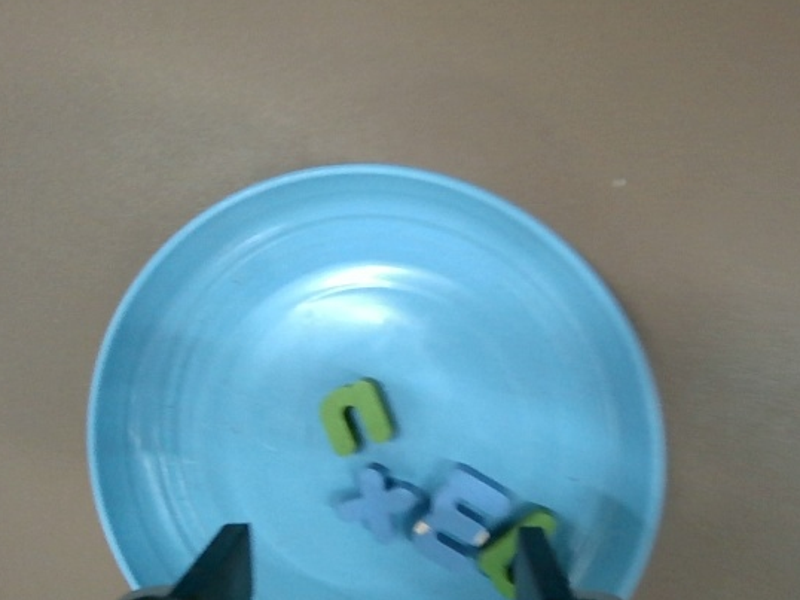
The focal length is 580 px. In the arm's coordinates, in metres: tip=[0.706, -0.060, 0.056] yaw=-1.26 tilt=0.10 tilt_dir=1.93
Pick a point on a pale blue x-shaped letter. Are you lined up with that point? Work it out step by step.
Pale blue x-shaped letter: pixel (379, 502)
Going straight down, the gripper lands at: (403, 507)
Gap right in the picture: about -0.009 m
Gap up in the picture: about 0.002 m
Picture right, in the arm's axes = (cos(yaw), sin(yaw)) = (cos(-1.26), sin(-1.26)) = (0.306, -0.952)
Picture up, in the arm's axes = (-sin(yaw), cos(yaw)) = (0.952, 0.306)
Move = gap right * picture right + gap up * picture up = -0.009 * (0.306, -0.952) + 0.002 * (0.952, 0.306) = (-0.001, 0.009) m
Goal = tip + move = (0.706, -0.060) + (-0.001, 0.009) = (0.705, -0.051) m
Length of the move = sqrt((-0.001)^2 + 0.009^2) = 0.009 m
Lined up (within 0.02 m)? 0.009 < 0.02, so yes
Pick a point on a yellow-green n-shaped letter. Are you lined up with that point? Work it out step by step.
Yellow-green n-shaped letter: pixel (359, 413)
Going straight down, the gripper lands at: (403, 507)
Gap right in the picture: about -0.016 m
Gap up in the picture: about 0.035 m
Picture right, in the arm's axes = (cos(yaw), sin(yaw)) = (cos(-1.26), sin(-1.26)) = (0.306, -0.952)
Picture up, in the arm's axes = (-sin(yaw), cos(yaw)) = (0.952, 0.306)
Move = gap right * picture right + gap up * picture up = -0.016 * (0.306, -0.952) + 0.035 * (0.952, 0.306) = (0.028, 0.026) m
Goal = tip + move = (0.706, -0.060) + (0.028, 0.026) = (0.734, -0.034) m
Length of the move = sqrt(0.028^2 + 0.026^2) = 0.038 m
Lined up (within 0.02 m)? 0.038 >= 0.02, so no
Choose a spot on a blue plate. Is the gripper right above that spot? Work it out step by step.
Blue plate: pixel (207, 316)
Going straight down, the gripper lands at: (403, 507)
Gap right in the picture: about -0.069 m
Gap up in the picture: about 0.072 m
Picture right, in the arm's axes = (cos(yaw), sin(yaw)) = (cos(-1.26), sin(-1.26)) = (0.306, -0.952)
Picture up, in the arm's axes = (-sin(yaw), cos(yaw)) = (0.952, 0.306)
Move = gap right * picture right + gap up * picture up = -0.069 * (0.306, -0.952) + 0.072 * (0.952, 0.306) = (0.047, 0.088) m
Goal = tip + move = (0.706, -0.060) + (0.047, 0.088) = (0.753, 0.028) m
Length of the move = sqrt(0.047^2 + 0.088^2) = 0.100 m
Lined up (within 0.02 m)? 0.100 >= 0.02, so no
